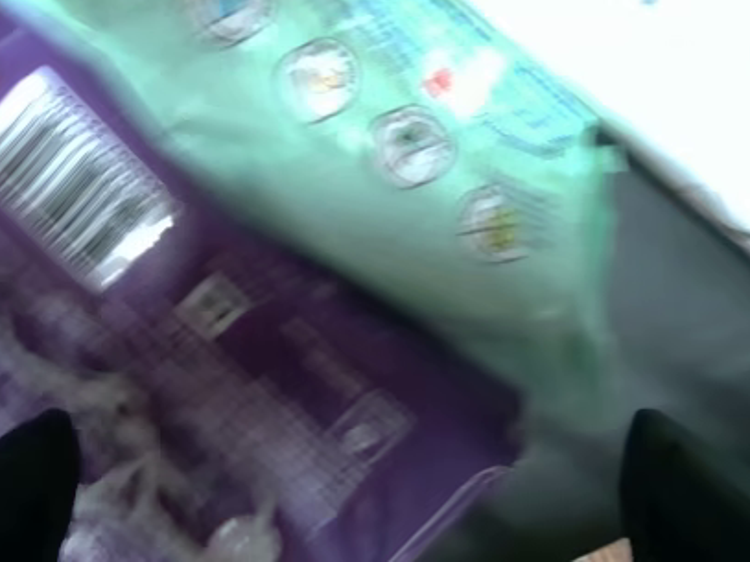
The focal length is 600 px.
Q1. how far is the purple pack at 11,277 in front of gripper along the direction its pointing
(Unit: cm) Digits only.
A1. 2.7

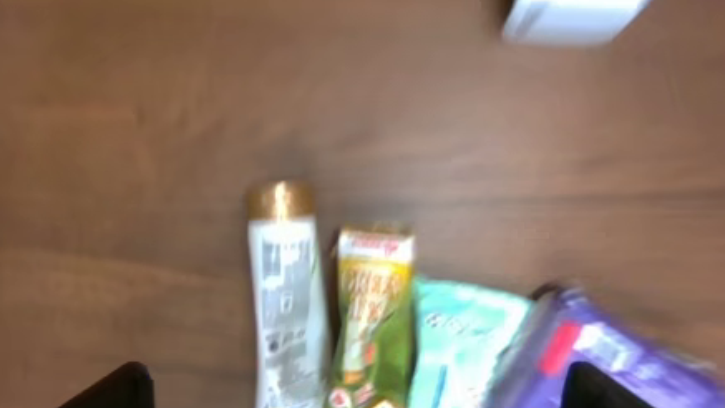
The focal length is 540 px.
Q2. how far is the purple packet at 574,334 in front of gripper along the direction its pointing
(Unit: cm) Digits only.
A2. 21.2

